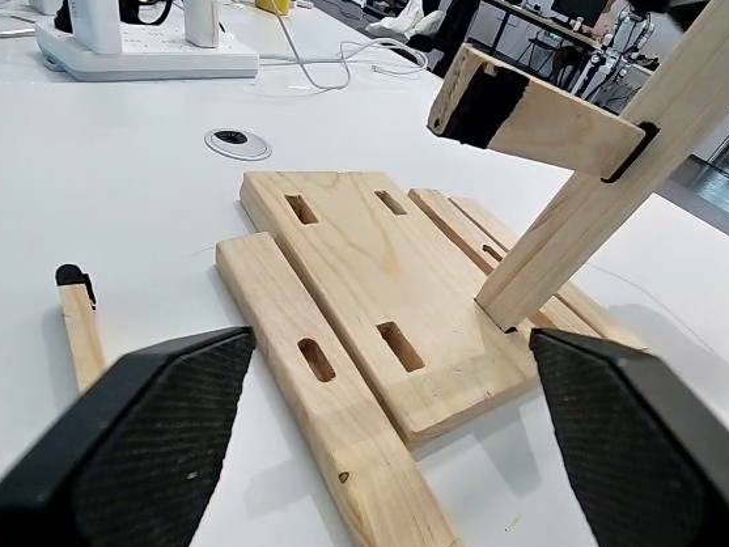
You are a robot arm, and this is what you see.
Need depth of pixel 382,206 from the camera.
0.34 metres
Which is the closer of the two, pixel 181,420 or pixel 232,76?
pixel 181,420
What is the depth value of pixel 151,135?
0.37 metres
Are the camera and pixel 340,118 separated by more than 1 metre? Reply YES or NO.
NO
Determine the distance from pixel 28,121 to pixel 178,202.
0.15 metres
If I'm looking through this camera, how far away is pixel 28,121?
0.34 metres
